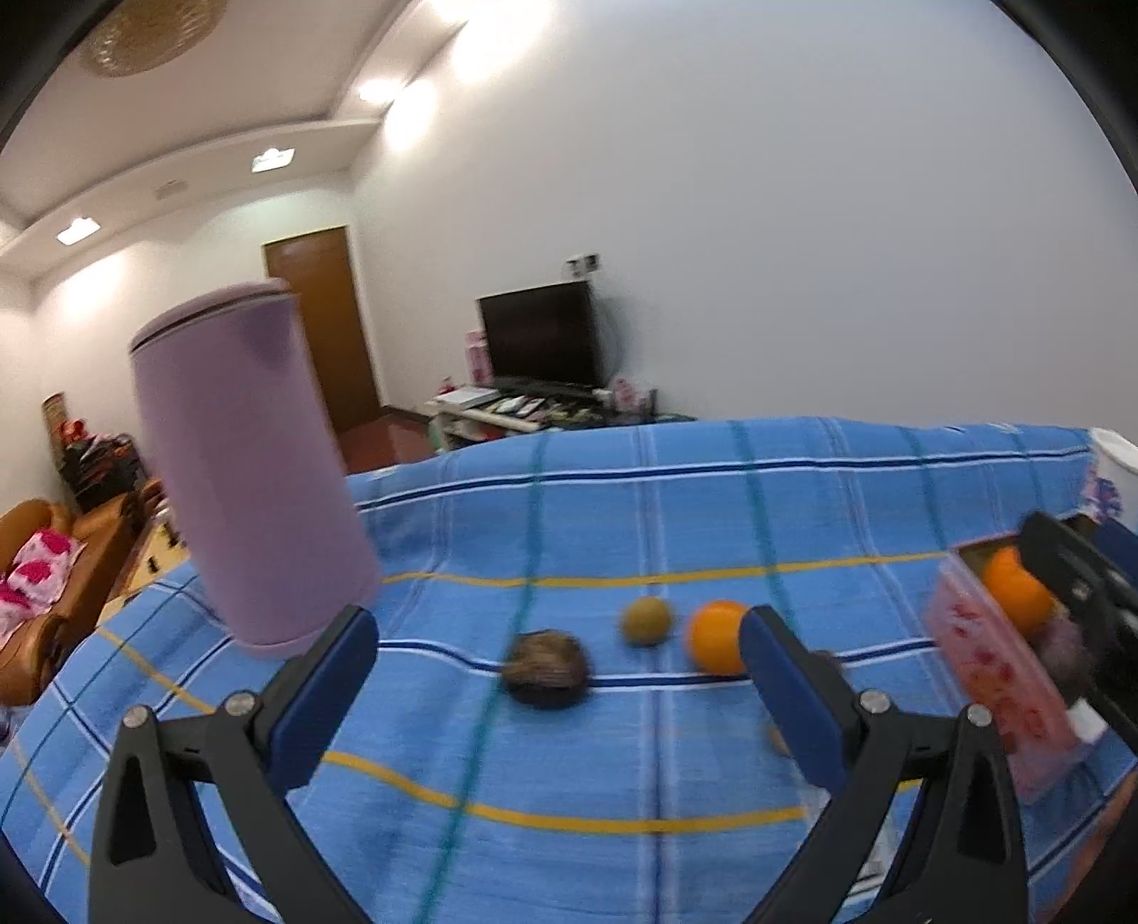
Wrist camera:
With the gripper opened to 1 cm, will the small greenish-brown fruit at pixel (645, 620) fit between the fingers? -> nope
What's the camera's distance to the tall lilac cylinder? A rough figure will do. -> 20 cm
What's the camera's distance to the dark brown fruit at pixel (544, 669)? A rough figure will do. -> 19 cm
How far from the camera would you say the orange is? A rough figure will do. -> 19 cm
Estimate depth: the small greenish-brown fruit at pixel (645, 620). A rough figure will do. -> 22 cm
